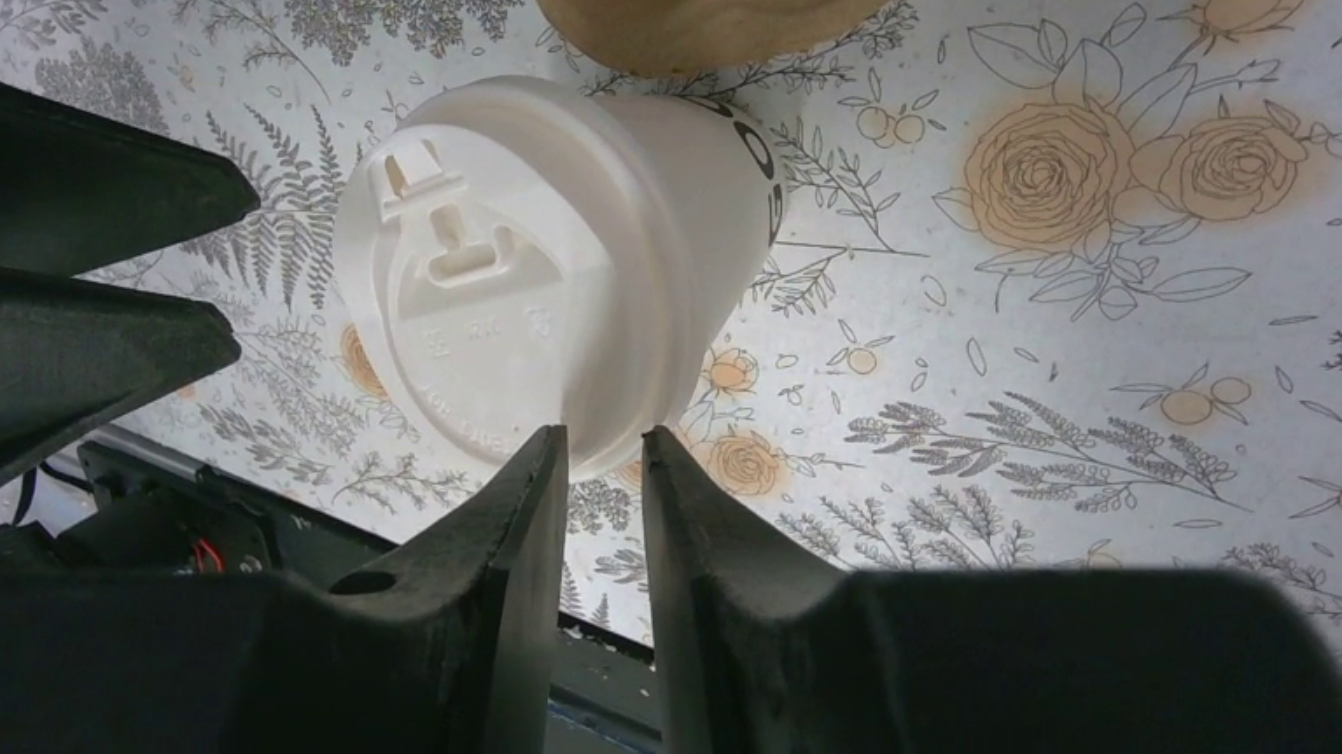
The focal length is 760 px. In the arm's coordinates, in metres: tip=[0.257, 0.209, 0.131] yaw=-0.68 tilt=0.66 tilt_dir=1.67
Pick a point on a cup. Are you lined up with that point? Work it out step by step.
Cup: at (555, 230)
Going straight down, the gripper lands at: (607, 431)
Offset right in the image ≈ -0.010 m
Offset up in the image ≈ 0.039 m
Image right, in the arm's axes = (cos(yaw), sin(yaw)) = (cos(-0.68), sin(-0.68)) = (0.778, -0.629)
Image up, in the arm's axes = (-sin(yaw), cos(yaw)) = (0.629, 0.778)
Move = offset right × image right + offset up × image up = -0.010 × (0.778, -0.629) + 0.039 × (0.629, 0.778) = (0.017, 0.037) m
Goal = tip + move = (0.257, 0.209) + (0.017, 0.037) = (0.274, 0.246) m
Length of the move = √(0.017² + 0.037²) = 0.041 m
Lined up (within 0.02 m)? 0.041 ≥ 0.02, so no
